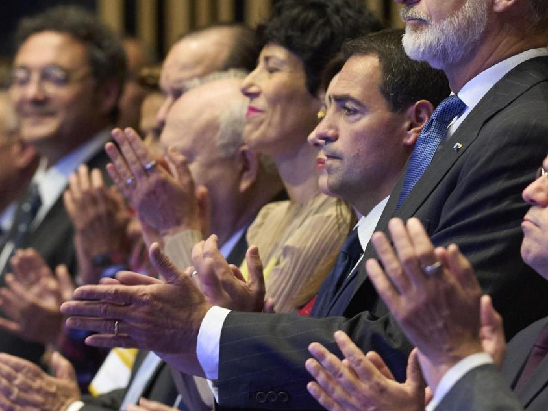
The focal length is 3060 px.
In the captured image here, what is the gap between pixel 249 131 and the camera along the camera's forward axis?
6.15 metres

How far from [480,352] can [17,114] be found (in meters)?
5.26

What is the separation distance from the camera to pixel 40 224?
329 inches

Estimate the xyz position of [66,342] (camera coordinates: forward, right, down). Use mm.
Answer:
(7515, -510, 337)

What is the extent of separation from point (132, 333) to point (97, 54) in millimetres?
4354

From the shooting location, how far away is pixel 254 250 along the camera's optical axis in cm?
505

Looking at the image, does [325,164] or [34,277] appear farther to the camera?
[34,277]

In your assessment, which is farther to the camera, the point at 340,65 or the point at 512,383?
the point at 340,65

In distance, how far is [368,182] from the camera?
17.6 feet

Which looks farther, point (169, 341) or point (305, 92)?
point (305, 92)

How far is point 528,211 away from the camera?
14.3ft

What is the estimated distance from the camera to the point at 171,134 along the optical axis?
6619 millimetres

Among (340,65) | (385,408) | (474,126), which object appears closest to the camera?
(385,408)

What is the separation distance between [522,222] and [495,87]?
0.70 meters

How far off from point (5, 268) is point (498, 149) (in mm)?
3949

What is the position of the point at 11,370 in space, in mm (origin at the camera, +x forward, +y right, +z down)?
(6417, -551, 346)

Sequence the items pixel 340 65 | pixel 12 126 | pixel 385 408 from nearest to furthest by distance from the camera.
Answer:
pixel 385 408, pixel 340 65, pixel 12 126

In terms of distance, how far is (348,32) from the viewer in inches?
248

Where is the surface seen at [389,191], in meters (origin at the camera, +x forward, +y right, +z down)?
(5.41, 0.20, -0.02)

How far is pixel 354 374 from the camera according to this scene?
162 inches

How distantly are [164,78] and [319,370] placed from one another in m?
3.48

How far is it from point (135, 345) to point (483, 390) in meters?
1.30

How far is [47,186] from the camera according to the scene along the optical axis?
859 cm
